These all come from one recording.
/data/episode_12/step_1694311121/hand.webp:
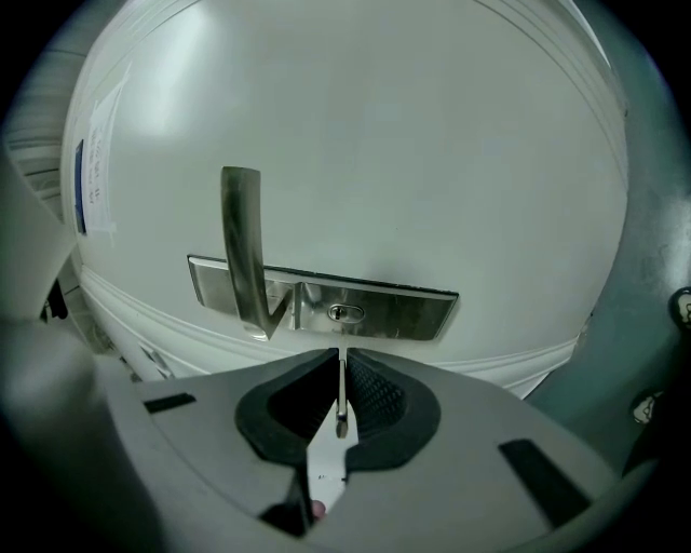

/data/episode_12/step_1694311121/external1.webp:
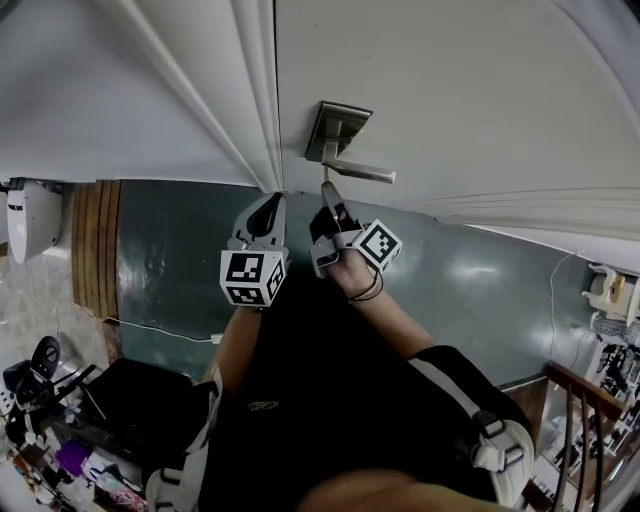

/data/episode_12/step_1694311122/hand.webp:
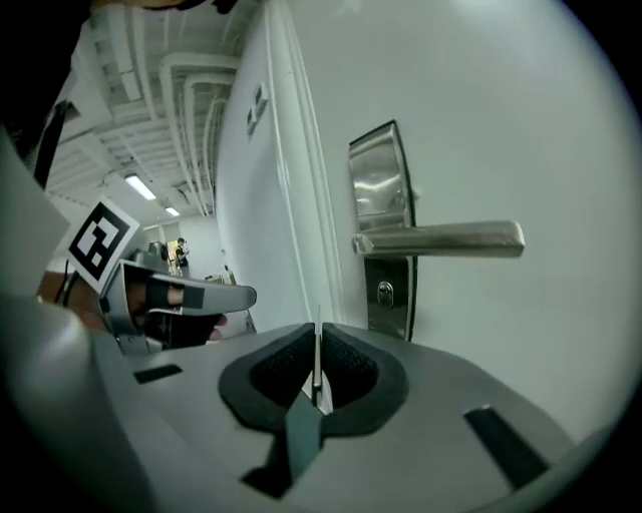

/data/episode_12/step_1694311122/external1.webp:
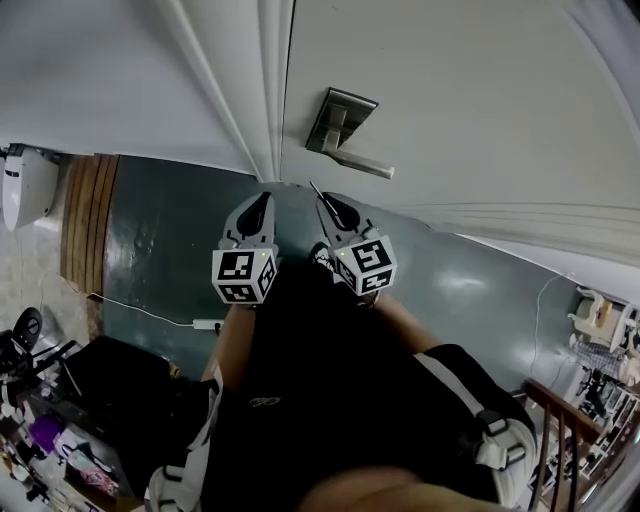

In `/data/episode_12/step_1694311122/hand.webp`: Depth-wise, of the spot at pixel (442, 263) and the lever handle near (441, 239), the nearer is the lever handle near (441, 239).
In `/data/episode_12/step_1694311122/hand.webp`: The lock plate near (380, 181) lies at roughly 15 cm from the camera.
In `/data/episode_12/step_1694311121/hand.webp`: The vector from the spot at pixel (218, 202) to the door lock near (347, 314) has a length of 18 cm.
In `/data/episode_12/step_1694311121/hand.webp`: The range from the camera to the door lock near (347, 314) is 17 cm.
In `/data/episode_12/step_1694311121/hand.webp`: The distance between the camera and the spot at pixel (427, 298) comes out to 16 cm.
